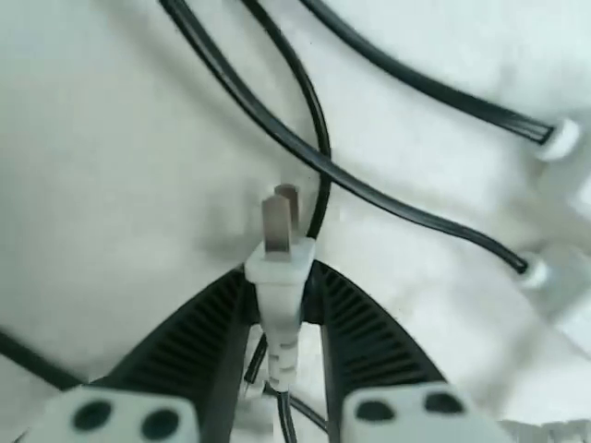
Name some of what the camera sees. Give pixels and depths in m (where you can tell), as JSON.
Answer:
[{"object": "flat metal prongs", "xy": [275, 222]}, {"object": "white table", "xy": [93, 157], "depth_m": 0.133}, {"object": "white two-prong plug", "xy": [278, 289], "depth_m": 0.116}]

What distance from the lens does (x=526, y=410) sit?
0.488 feet

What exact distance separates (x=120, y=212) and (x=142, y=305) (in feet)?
0.11

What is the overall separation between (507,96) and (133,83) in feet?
0.37

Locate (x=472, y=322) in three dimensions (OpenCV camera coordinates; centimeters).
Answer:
(6.2, 3.6, 14.2)

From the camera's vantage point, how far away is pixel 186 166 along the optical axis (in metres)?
0.13

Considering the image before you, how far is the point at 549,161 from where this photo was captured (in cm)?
12.8

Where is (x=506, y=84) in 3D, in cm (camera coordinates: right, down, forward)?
(6.4, -3.8, 12.4)

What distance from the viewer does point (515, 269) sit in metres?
0.13

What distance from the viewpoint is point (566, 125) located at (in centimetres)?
12.1

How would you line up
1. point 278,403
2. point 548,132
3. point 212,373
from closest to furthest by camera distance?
point 212,373
point 548,132
point 278,403

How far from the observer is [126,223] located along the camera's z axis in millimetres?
139

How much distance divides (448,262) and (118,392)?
10.4 centimetres

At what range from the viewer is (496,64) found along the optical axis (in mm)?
123

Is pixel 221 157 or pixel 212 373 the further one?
pixel 221 157

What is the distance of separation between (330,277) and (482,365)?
0.07 meters

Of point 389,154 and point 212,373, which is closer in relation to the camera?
point 212,373

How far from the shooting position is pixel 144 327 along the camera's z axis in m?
0.15
